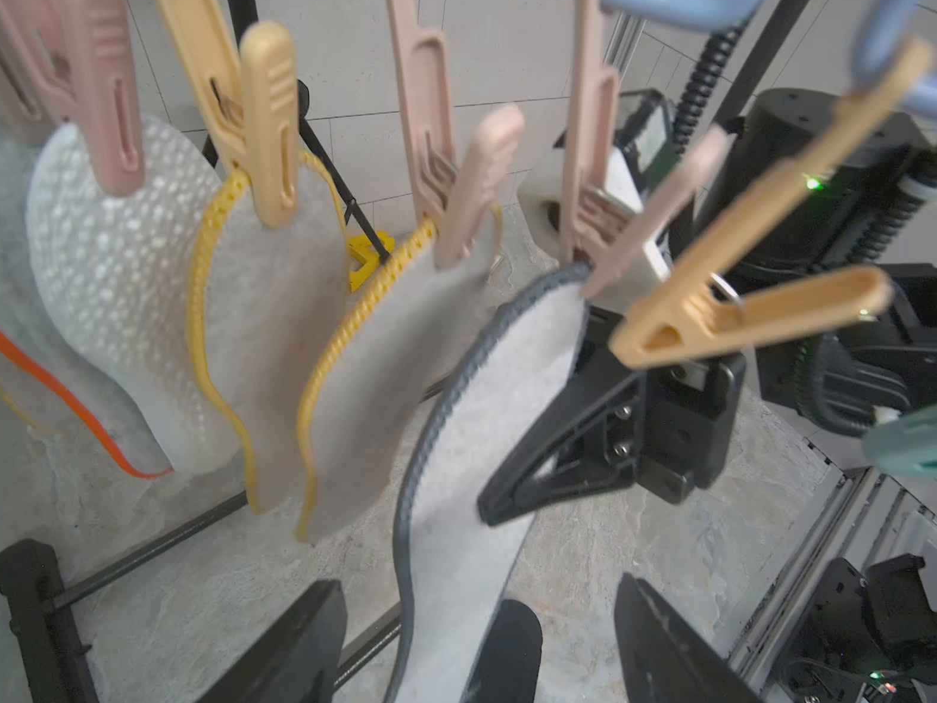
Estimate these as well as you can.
Q1. How far should you strafe to line up with the dotted insole at (111, 282)? Tell me briefly.
A1. Looks like 12.2 cm left.

Q2. From the hand camera, give the dotted insole at (111, 282)'s vertical offset from the gripper centerline. Tell me briefly.
A2. That's 5.2 cm up, gripper frame.

Q3. Suppose you drive the end effector forward by 3 cm. Would you still come up short of the dotted insole at (111, 282)? Answer yes or no.
A3. yes

